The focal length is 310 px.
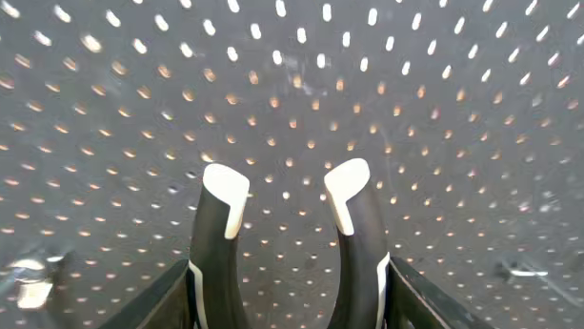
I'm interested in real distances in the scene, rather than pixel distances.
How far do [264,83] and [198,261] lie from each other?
0.409ft

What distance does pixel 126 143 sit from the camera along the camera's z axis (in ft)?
0.630

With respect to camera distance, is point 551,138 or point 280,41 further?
point 551,138

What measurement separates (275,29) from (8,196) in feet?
0.688

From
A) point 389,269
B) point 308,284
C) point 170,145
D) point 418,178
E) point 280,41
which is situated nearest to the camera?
point 389,269

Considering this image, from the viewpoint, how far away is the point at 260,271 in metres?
0.243

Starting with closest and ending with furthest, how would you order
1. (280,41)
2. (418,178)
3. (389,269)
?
(389,269) → (280,41) → (418,178)

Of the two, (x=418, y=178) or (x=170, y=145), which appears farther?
(x=418, y=178)

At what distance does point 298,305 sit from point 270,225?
3.39 inches

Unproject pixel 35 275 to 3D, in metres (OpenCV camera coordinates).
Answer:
(-0.191, 0.082, 0.222)

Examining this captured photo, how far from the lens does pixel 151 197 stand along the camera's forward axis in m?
0.209

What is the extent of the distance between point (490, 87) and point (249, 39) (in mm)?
150

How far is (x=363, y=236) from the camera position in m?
0.084

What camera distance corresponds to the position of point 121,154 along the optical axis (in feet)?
0.641

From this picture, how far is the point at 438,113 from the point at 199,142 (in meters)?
0.153

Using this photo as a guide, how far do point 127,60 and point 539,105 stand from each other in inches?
10.01

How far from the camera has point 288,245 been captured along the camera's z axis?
0.235 m

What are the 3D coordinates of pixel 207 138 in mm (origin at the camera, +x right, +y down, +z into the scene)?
(-54, -16, 195)

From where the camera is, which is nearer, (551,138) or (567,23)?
(567,23)

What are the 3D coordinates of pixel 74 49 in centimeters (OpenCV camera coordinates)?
(-12.0, -6.4, 16.6)

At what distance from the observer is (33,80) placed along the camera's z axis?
17.1 cm

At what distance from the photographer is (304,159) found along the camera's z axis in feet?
0.676

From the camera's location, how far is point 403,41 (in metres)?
0.177
